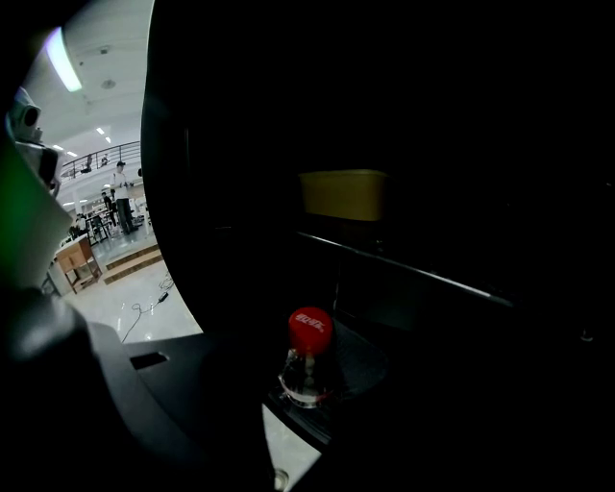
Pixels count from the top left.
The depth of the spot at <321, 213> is 15.8 cm.
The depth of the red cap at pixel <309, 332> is 9.1 cm.
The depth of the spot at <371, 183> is 11.5 cm.
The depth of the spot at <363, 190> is 12.1 cm.
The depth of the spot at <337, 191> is 13.4 cm.
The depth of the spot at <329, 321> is 9.7 cm.
